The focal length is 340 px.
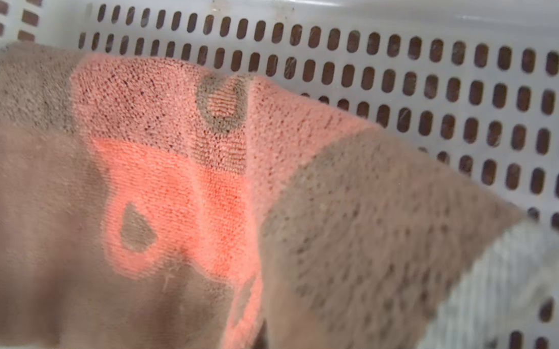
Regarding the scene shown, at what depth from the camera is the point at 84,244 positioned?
0.175 metres

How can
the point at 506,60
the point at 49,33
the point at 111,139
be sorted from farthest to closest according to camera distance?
the point at 49,33 → the point at 111,139 → the point at 506,60

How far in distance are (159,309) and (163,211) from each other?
41 mm

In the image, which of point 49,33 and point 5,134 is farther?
point 49,33

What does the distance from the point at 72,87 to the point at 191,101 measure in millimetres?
59

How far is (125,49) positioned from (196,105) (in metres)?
0.077

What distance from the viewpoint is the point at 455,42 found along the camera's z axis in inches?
5.65

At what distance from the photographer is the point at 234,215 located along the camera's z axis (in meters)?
0.151

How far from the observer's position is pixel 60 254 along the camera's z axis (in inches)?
6.87

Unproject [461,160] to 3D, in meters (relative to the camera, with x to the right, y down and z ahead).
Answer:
(0.080, -0.006, 0.147)

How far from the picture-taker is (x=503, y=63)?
13.9 cm

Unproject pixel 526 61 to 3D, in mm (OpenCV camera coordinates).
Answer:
(106, -45, 136)

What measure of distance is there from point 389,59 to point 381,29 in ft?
0.047

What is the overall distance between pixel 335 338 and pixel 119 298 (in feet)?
0.459

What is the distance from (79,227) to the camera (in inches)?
6.84

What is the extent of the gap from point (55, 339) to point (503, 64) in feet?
0.773

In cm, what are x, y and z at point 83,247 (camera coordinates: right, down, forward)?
(-9.2, 3.1, 17.5)

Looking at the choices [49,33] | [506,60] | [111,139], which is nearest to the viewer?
[506,60]

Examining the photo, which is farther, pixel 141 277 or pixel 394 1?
pixel 141 277

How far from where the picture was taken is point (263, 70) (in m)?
0.167

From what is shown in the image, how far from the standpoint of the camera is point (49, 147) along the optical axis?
167mm

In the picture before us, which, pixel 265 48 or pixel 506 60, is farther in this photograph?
pixel 265 48

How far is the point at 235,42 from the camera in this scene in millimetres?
171
